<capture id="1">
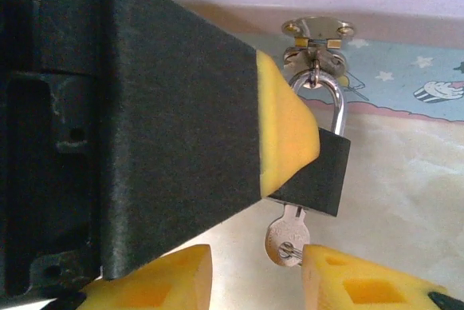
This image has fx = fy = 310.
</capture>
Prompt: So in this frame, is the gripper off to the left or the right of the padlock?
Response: left

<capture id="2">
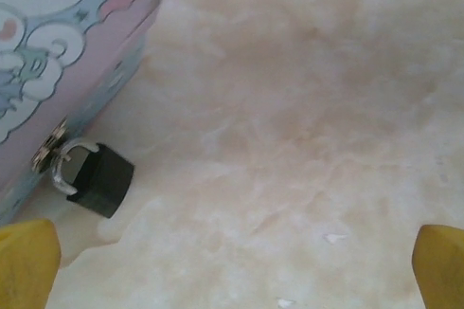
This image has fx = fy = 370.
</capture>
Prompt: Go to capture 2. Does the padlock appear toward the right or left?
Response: left

